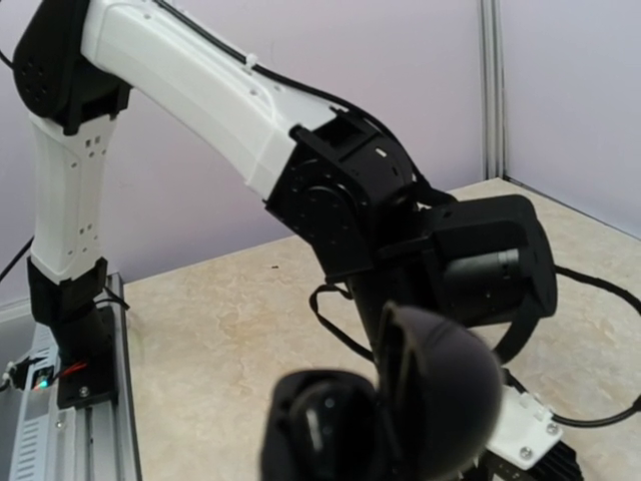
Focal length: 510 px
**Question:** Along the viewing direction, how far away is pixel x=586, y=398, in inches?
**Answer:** About 17.0 inches

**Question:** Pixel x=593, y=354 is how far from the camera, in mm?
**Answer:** About 482 millimeters

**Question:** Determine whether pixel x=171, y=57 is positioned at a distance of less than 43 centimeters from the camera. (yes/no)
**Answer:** Yes

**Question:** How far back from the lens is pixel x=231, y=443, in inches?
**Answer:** About 17.7 inches

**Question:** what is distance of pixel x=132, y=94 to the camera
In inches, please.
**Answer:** About 28.0 inches

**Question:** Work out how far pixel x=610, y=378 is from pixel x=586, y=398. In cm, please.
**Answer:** About 4.0 centimeters

